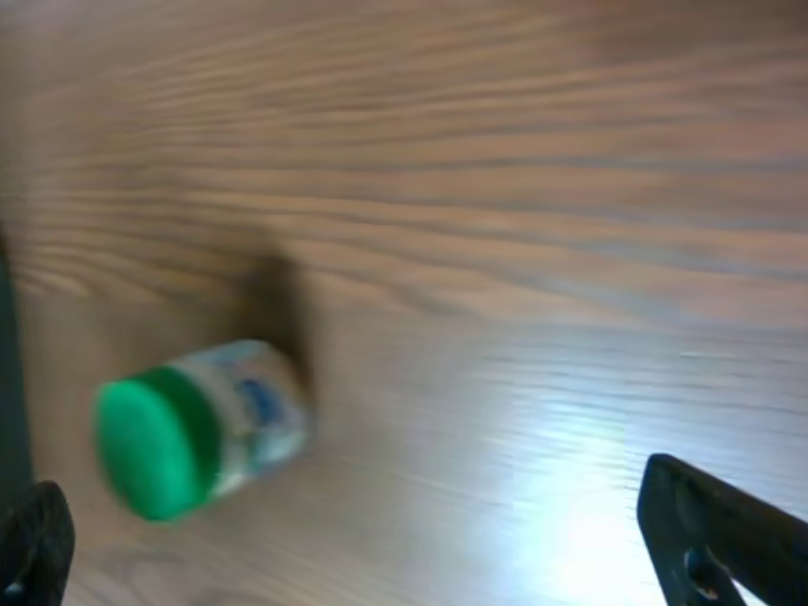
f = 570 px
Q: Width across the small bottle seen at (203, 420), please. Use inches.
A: 2.4 in.
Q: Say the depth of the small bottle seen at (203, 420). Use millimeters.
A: 232 mm.
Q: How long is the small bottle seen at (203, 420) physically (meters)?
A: 0.096 m.
